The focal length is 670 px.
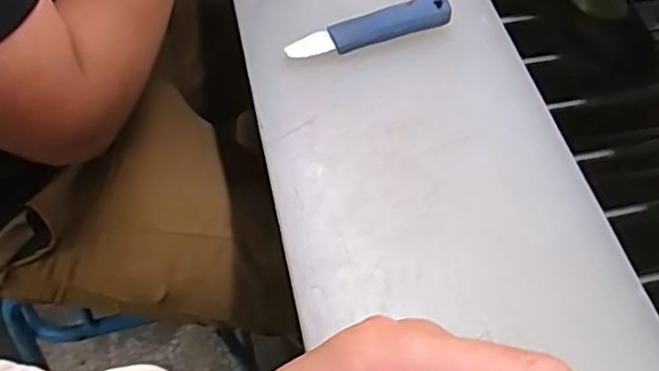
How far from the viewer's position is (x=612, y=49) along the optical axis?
665 mm

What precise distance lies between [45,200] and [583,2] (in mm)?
552

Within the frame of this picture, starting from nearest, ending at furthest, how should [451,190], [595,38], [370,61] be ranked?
[451,190]
[370,61]
[595,38]

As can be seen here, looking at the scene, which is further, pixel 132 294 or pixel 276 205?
pixel 132 294

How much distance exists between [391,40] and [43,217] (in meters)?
0.360

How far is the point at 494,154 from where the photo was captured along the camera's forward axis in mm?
540

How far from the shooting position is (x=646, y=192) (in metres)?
0.587

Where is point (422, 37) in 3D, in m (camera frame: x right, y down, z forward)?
(0.086, -0.136, 0.612)

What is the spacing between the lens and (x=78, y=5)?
506mm

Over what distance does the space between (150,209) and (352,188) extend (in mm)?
252

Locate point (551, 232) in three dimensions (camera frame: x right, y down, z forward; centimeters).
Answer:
(16.9, 3.6, 50.7)

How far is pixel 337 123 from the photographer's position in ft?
1.827

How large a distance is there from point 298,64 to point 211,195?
0.175 m

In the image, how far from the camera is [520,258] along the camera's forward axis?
19.51 inches

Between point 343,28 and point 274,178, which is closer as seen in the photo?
point 274,178

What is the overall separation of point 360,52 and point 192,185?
0.223 m

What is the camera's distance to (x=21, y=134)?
1.582 ft

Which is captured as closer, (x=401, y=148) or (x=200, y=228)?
(x=401, y=148)

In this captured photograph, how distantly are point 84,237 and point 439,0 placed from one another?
16.18 inches

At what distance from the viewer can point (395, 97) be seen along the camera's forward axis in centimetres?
57.1

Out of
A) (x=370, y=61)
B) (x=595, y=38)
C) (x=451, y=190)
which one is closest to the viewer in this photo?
(x=451, y=190)

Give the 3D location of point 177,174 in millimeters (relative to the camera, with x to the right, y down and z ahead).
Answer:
(-155, -11, 690)

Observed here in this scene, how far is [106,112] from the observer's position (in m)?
0.513
